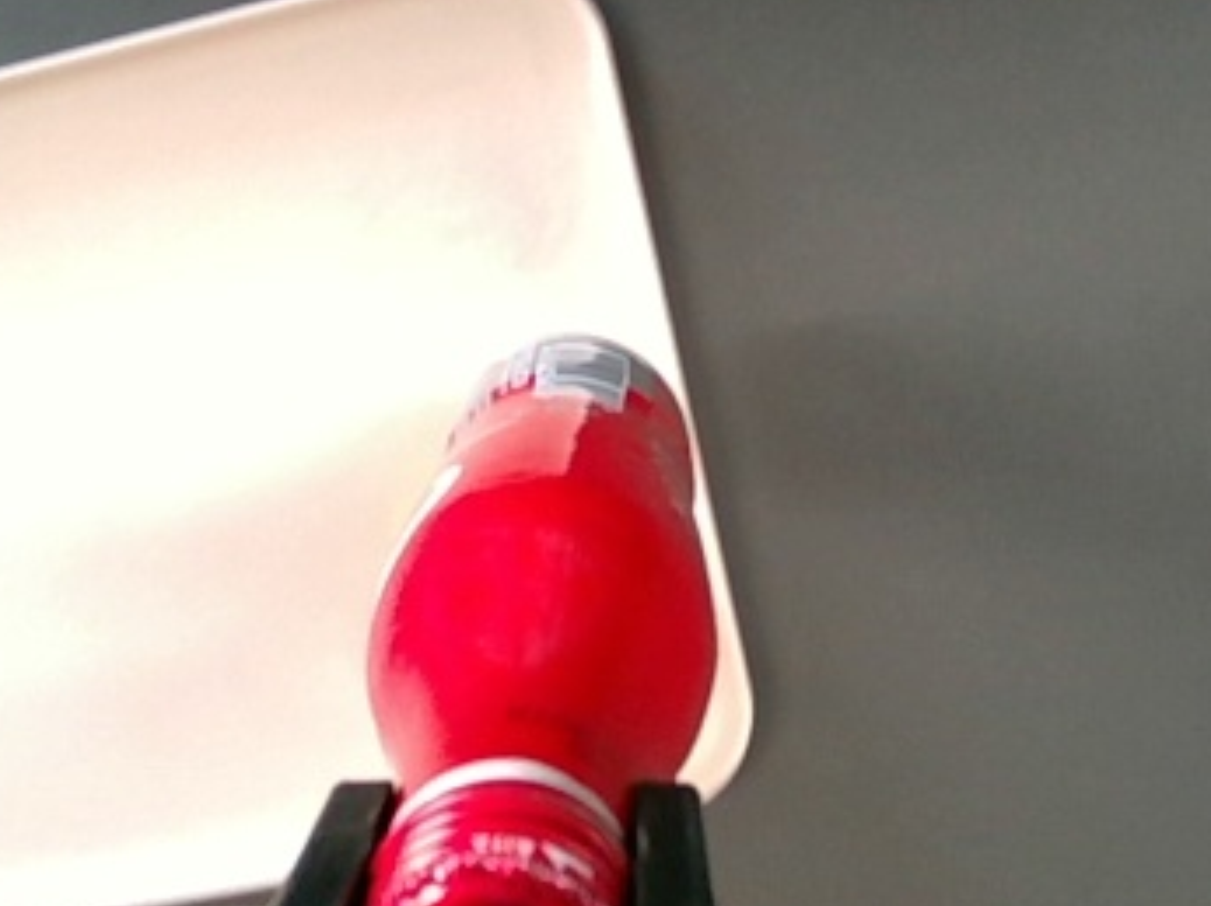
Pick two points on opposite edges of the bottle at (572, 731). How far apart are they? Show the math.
Actual size ≈ 3.9 cm
Edge pixels: (376, 715), (689, 741)
Apparent size = √((689 − 376)² + (741 − 715)²) = 314 px
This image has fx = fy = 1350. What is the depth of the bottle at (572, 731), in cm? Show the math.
Distance from the camera = focal length × actual size ÷ apparent size = 1350 × 3.9 ÷ 314 = 16.8 cm
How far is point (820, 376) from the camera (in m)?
0.40
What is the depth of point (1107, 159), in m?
0.39
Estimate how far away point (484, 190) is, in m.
0.40
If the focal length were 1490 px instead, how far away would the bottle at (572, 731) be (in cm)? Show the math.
Distance from the camera = focal length × actual size ÷ apparent size = 1490 × 3.9 ÷ 314 = 18.5 cm
